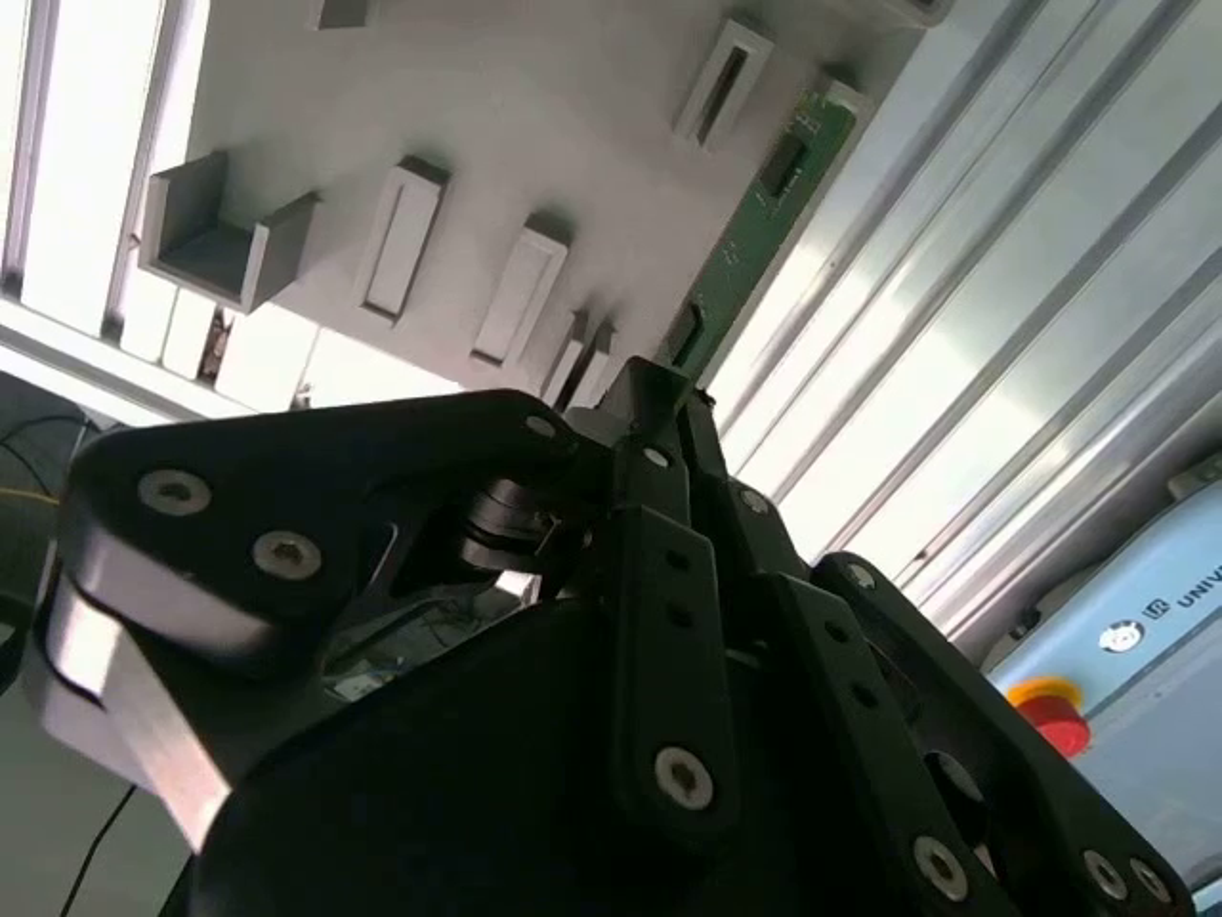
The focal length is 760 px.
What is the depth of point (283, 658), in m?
0.07
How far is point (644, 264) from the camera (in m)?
0.27
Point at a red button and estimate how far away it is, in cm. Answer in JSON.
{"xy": [1054, 717], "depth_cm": 31.8}
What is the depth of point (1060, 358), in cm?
29.5
